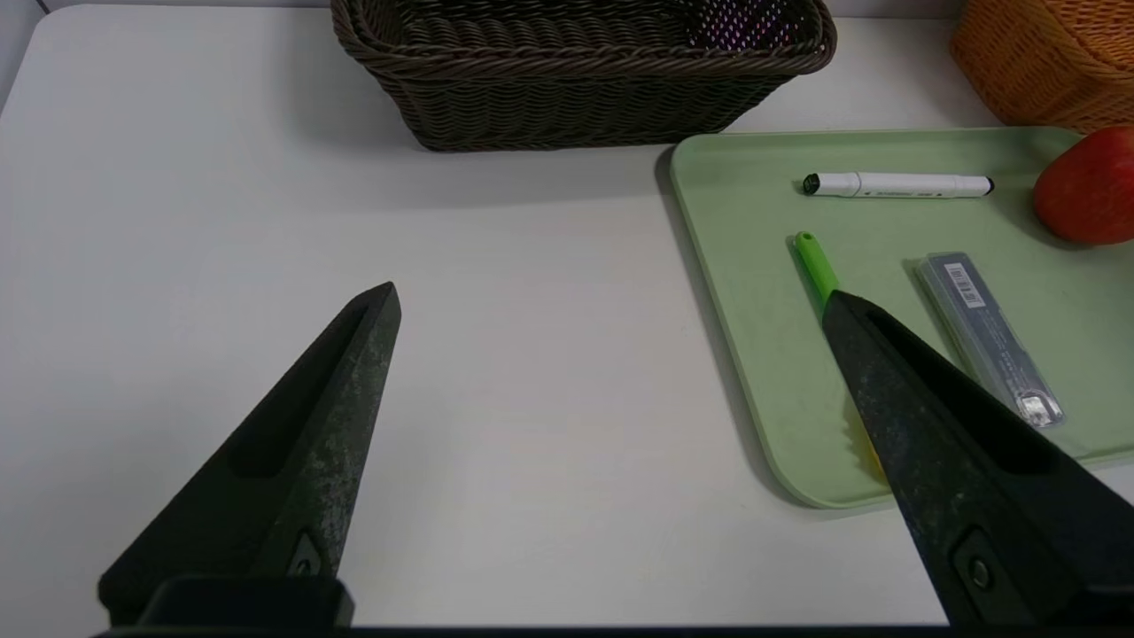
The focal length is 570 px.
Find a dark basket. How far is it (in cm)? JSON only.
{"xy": [509, 73], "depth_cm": 29.7}
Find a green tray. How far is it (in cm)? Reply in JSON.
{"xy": [1060, 284], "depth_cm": 40.3}
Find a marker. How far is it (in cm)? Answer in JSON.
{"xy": [836, 184], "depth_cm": 40.5}
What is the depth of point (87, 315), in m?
0.306
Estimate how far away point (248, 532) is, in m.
0.067
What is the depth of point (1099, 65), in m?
0.407
